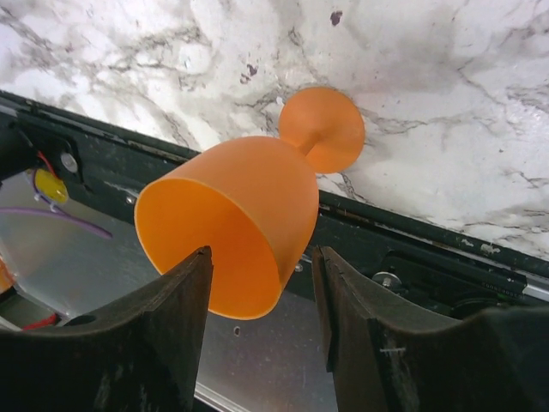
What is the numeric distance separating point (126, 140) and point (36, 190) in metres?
0.261

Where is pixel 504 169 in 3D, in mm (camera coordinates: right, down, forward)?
(162, -28, 236)

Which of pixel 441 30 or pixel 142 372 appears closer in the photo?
pixel 142 372

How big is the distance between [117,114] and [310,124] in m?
0.231

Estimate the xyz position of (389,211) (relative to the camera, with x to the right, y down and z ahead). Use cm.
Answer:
(9.9, 0.3, 29.7)

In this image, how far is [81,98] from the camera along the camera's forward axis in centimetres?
38.7

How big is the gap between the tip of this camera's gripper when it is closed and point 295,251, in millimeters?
15

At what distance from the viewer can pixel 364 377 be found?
6.6 centimetres

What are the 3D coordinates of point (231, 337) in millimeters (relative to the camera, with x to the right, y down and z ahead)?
(-72, 203, 526)

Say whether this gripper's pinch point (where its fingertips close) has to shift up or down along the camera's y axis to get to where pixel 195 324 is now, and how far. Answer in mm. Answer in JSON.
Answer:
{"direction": "down", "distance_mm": 20}

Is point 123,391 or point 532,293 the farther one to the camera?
point 532,293

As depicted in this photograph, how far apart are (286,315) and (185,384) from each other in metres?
0.344

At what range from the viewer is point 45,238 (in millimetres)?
637

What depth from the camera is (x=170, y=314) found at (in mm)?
89

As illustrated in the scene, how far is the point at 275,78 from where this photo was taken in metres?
0.274

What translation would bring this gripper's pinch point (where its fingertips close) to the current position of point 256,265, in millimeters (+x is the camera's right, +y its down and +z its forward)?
(-6, 14, 46)

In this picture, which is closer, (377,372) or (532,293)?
(377,372)

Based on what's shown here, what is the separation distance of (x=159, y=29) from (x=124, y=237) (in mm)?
316

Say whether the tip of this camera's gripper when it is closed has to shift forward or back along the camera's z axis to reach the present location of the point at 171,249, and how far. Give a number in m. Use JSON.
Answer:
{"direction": "forward", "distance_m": 0.037}

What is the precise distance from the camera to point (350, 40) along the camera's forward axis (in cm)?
23.5

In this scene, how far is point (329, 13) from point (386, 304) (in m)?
0.219

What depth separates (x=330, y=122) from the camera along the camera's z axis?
27.1 cm

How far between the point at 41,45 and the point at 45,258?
48.2 centimetres

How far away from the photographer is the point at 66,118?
42.2 cm

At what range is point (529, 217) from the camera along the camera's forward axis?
24.6 cm

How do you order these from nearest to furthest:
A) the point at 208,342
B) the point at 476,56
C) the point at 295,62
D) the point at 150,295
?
the point at 150,295, the point at 476,56, the point at 295,62, the point at 208,342

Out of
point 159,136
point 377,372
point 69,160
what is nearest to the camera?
point 377,372
